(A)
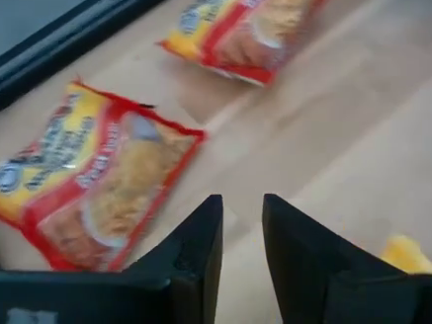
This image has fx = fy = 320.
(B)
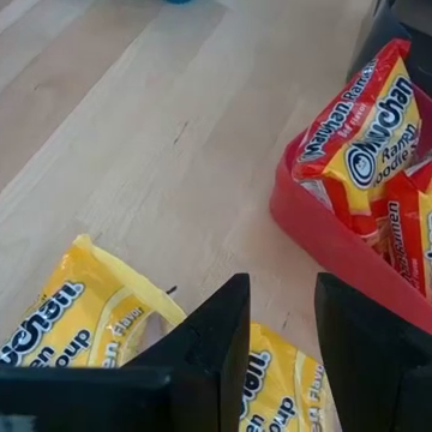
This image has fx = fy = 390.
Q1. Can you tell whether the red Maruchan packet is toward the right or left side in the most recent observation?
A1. right

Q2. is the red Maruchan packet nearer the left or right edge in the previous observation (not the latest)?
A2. left

